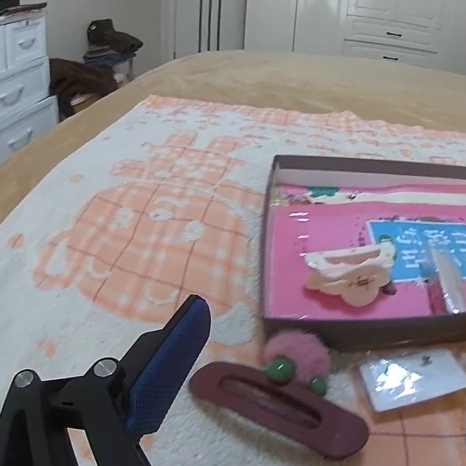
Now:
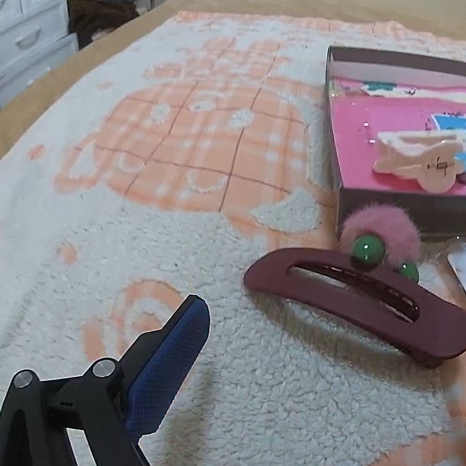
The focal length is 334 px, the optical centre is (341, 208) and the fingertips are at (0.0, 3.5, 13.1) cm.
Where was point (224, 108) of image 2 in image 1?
[179, 218]
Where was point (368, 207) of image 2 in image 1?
[284, 333]
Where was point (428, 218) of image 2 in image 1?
[345, 334]
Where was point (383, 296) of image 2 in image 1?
[295, 405]
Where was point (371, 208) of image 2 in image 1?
[286, 334]
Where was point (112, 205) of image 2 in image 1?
[83, 308]
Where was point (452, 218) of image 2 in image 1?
[367, 333]
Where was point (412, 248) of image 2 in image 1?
[321, 367]
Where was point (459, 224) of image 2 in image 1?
[374, 338]
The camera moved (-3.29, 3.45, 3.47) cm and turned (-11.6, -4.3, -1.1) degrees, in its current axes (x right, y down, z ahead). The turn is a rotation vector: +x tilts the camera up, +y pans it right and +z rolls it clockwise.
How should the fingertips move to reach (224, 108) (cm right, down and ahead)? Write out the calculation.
Match in image 1: (179, 218)
Lens distortion: too large to triangulate
Depth: about 27.9 cm
Right of the camera: about -10.6 cm
Down from the camera: about -9.0 cm
From the fingertips = (right, down, depth) - fingertips = (-10.6, -9.0, 27.9) - (0.0, 3.5, 13.1) = (-10.6, -12.5, 14.8) cm
Between the fingers? no
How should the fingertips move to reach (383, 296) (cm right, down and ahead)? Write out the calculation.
Match in image 1: (295, 405)
Lens distortion: too large to triangulate
Depth: about 14.0 cm
Right of the camera = (x - centre x) * depth / focal length = (383 - 341) * 14.0 / 334 = 1.8 cm
Down from the camera = (y - centre y) * depth / focal length = (296 - 208) * 14.0 / 334 = 3.7 cm
From the fingertips = (right, down, depth) - fingertips = (1.8, 3.7, 14.0) - (0.0, 3.5, 13.1) = (1.8, 0.2, 0.9) cm
Between the fingers? maybe
